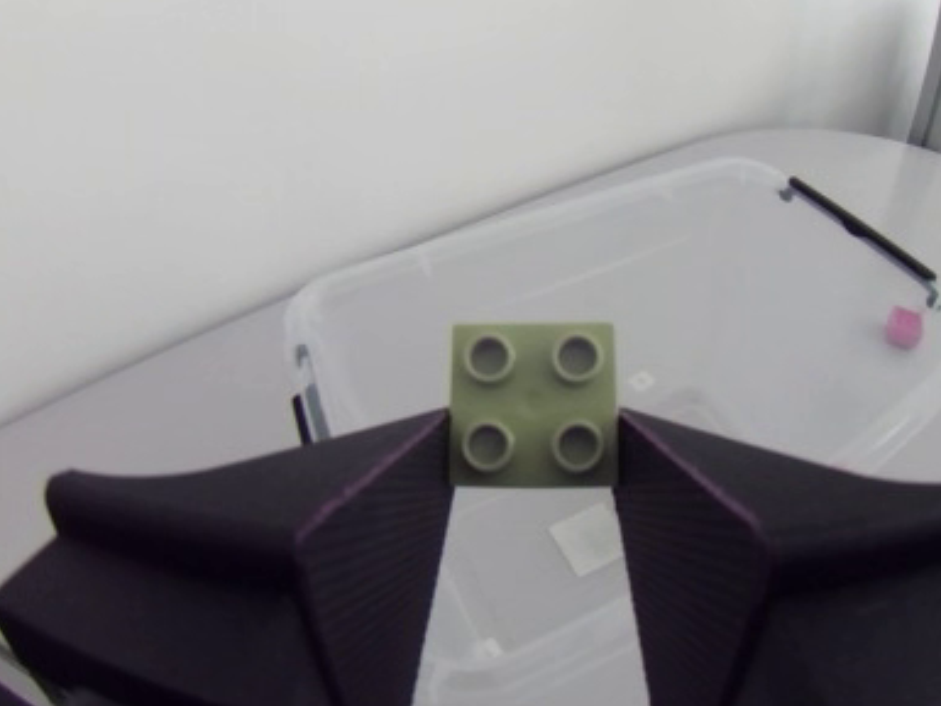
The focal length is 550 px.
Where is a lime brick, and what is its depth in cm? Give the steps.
Pixel: (534, 399)
Endpoints: (448, 405), (617, 405)
Apparent size = 617 − 448 = 169 px
Physical size ≈ 3.0 cm
Distance = focal length × physical size ÷ apparent size = 550 × 3.0 ÷ 169 = 9.8 cm
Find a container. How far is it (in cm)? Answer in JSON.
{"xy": [362, 301], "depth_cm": 24.5}
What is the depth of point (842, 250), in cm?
27.0
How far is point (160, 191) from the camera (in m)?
0.386
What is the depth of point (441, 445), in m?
0.089
